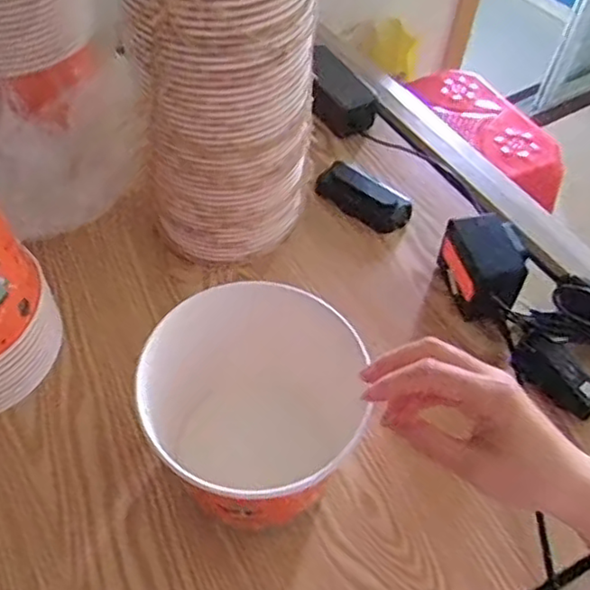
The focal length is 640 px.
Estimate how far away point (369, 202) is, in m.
0.695
